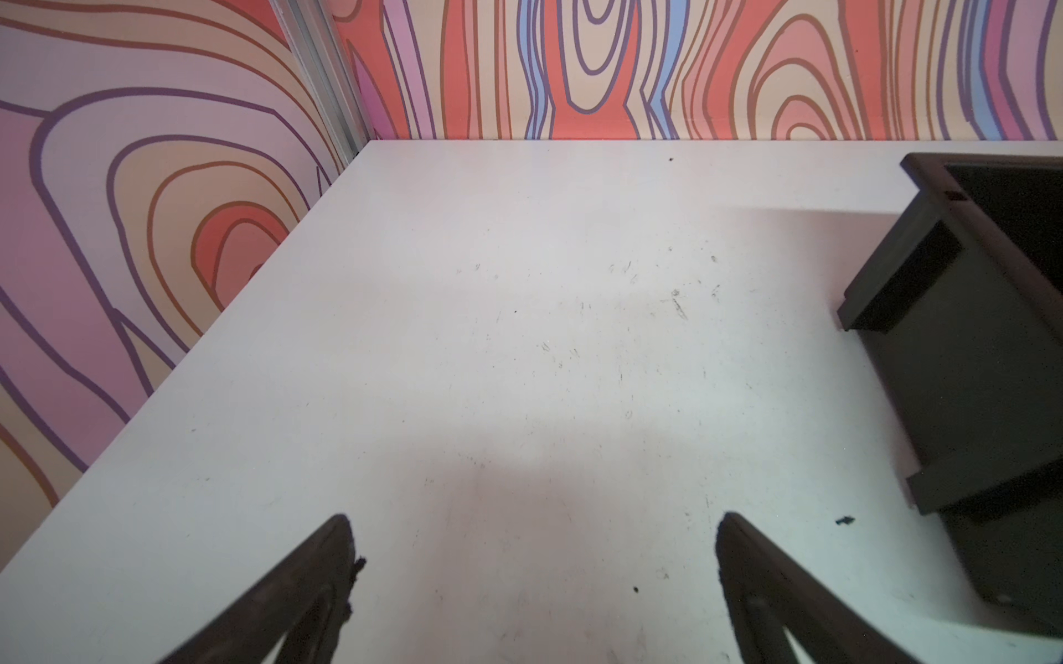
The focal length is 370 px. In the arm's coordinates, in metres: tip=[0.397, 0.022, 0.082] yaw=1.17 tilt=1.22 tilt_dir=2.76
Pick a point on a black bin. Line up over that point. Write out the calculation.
Black bin: pixel (954, 300)
Going straight down, the gripper lands at: (541, 598)
Offset right in the image ≈ 0.168 m
Offset up in the image ≈ 0.078 m
Image right, in the arm's axes = (cos(yaw), sin(yaw)) = (cos(1.17), sin(1.17)) = (0.390, 0.921)
Image up, in the arm's axes = (-sin(yaw), cos(yaw)) = (-0.921, 0.390)
Move = offset right * image right + offset up * image up = 0.168 * (0.390, 0.921) + 0.078 * (-0.921, 0.390) = (-0.006, 0.185) m
Target = tip + move = (0.397, 0.022) + (-0.006, 0.185) = (0.391, 0.207) m
Distance to move = sqrt((-0.006)^2 + 0.185^2) = 0.185 m
Lined up to begin with (within 0.02 m)? 0.185 >= 0.02, so no
